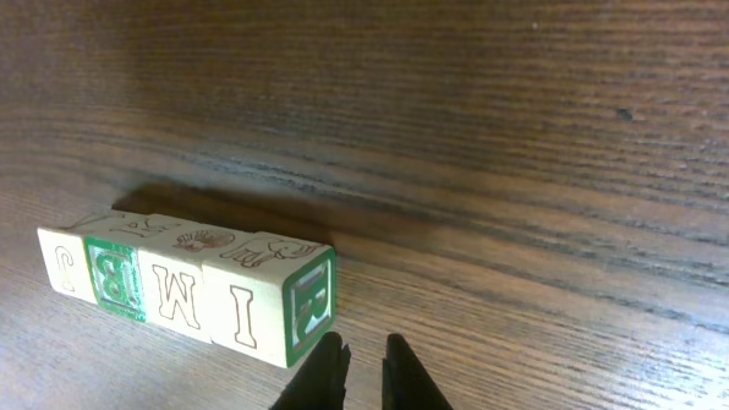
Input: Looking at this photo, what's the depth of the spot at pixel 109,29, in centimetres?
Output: Approx. 15.7 centimetres.
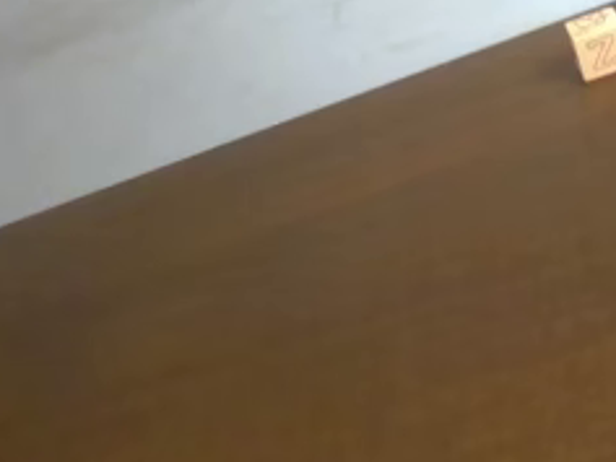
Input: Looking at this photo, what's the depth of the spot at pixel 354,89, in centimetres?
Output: Approx. 62.8 centimetres.
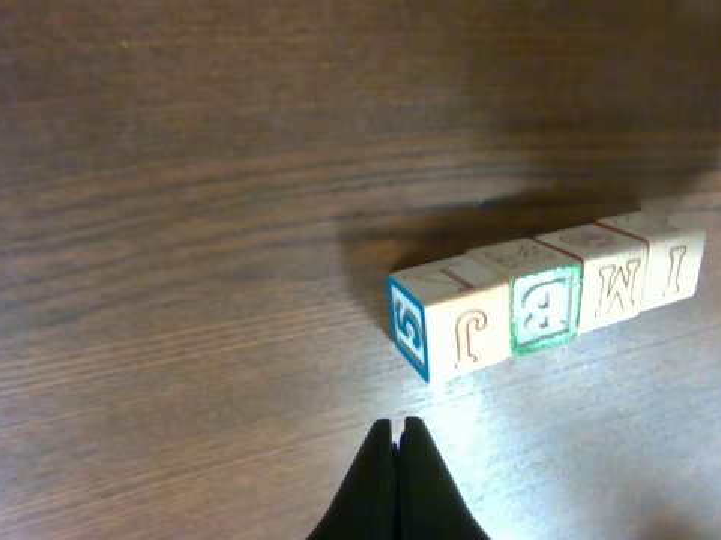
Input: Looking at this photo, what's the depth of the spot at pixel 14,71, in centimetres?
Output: Approx. 12.2 centimetres.
